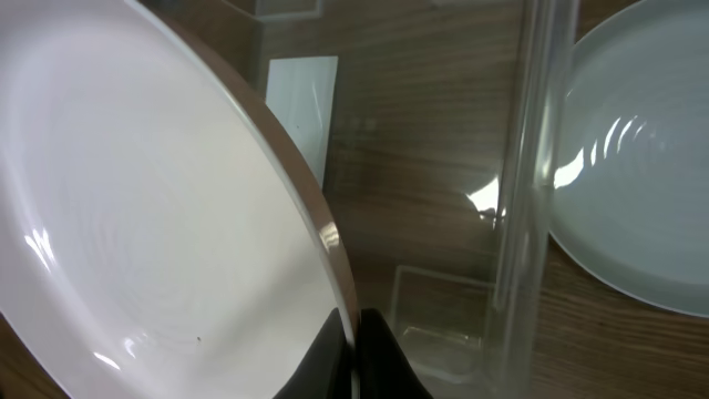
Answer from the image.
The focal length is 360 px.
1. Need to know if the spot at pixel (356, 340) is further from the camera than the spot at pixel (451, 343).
nope
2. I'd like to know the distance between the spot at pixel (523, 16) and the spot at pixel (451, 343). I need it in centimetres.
Around 24.6 centimetres.
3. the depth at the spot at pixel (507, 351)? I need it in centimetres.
The spot at pixel (507, 351) sits about 25.1 centimetres away.
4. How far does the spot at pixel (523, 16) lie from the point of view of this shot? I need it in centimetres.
Looks like 25.9 centimetres.
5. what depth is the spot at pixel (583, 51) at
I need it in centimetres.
Somewhere near 24.2 centimetres.
